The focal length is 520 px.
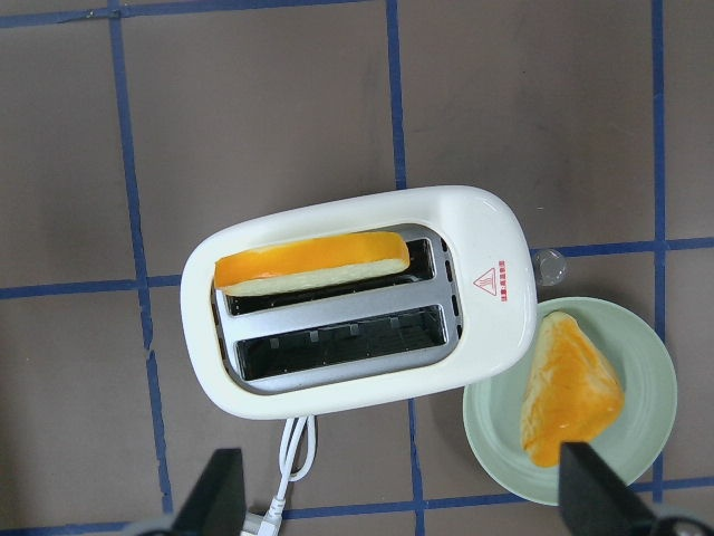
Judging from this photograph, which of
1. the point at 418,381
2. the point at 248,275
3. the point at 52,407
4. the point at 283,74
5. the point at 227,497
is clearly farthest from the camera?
the point at 52,407

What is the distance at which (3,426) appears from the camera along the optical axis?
0.494 m

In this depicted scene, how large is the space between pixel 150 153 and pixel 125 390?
225 mm

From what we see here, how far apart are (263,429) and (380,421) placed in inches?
4.48

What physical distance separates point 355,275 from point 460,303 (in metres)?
0.070

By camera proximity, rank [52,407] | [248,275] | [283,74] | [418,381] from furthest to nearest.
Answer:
[52,407] > [283,74] > [418,381] > [248,275]

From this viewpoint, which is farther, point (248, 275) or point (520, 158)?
point (520, 158)

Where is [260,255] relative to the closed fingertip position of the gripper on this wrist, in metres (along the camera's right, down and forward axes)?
(-0.060, -0.065, 0.085)

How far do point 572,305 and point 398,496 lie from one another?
0.250 metres

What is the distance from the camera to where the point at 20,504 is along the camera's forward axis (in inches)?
19.83

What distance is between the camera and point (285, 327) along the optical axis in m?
0.323

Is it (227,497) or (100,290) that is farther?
(100,290)

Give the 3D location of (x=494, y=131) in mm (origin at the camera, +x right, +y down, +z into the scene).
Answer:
(120, -122, 471)

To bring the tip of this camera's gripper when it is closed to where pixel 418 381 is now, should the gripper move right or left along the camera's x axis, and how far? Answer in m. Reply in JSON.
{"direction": "right", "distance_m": 0.024}

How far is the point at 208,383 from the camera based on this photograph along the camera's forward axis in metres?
0.319

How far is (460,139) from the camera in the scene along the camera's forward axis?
471mm

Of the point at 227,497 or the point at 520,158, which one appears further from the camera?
the point at 520,158

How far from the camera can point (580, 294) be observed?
0.490 meters

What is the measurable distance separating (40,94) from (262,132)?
0.654 ft

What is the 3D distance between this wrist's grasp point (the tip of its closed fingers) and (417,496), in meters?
0.389

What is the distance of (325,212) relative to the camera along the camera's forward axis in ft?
1.053

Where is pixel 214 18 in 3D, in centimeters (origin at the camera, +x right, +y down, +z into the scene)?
(-13.1, -21.7, 45.4)

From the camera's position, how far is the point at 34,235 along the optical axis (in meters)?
0.471

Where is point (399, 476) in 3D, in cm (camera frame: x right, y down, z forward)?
(3.5, 20.7, 50.5)

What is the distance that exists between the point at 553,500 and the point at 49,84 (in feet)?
1.978

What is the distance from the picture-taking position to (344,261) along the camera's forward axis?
24.7cm

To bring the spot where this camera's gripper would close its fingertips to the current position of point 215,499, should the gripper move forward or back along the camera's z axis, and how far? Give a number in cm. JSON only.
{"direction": "back", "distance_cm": 4.4}
